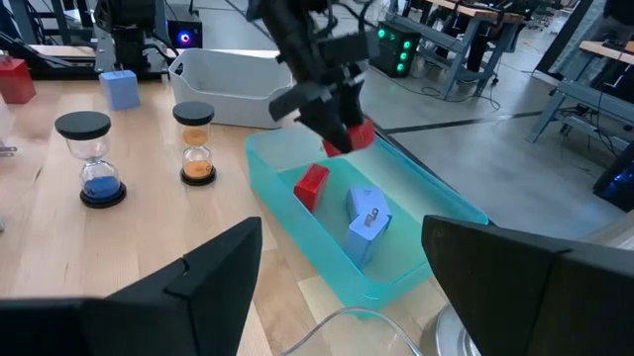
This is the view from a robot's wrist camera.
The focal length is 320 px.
(1) Measure the sideways offset of the pale blue plug at (367, 222) from the jaws. A rough figure will do.
Solution: 42 millimeters to the right.
(2) Measure the sideways offset of the block at (364, 135) from the jaws. A rough figure will do.
Solution: 50 millimeters to the right.
(3) Tool tip moves 300 millimeters along its heading. Still short of the pale blue plug at (367, 222) afterwards?
Solution: Nope.
(4) How far forward of the tool tip is the block at (364, 135), along the tool axis? A rough figure will do.
Solution: Approximately 307 millimeters.
